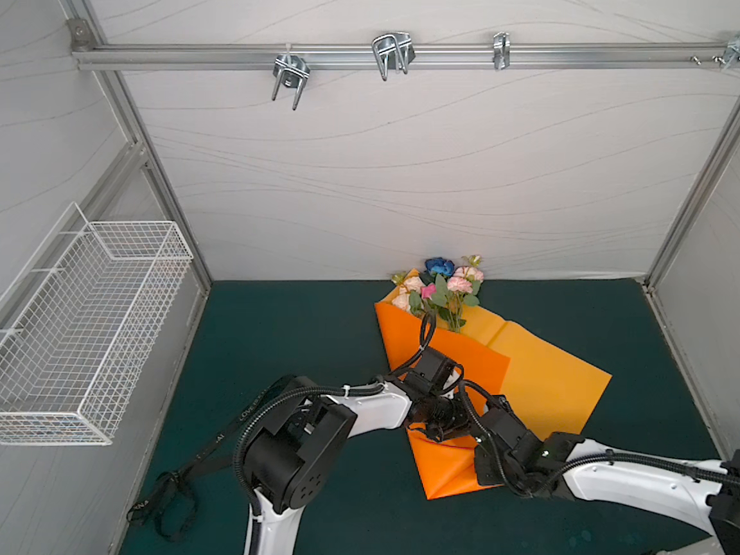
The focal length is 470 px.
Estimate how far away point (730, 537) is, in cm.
44.2
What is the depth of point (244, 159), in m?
0.998
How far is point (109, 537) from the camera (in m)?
0.873
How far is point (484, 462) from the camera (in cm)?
78.6
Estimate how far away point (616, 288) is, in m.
1.253
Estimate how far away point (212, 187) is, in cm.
104.3
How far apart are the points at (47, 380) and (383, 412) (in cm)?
48.2
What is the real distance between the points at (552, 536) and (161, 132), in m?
1.082
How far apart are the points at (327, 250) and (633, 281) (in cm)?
81.9
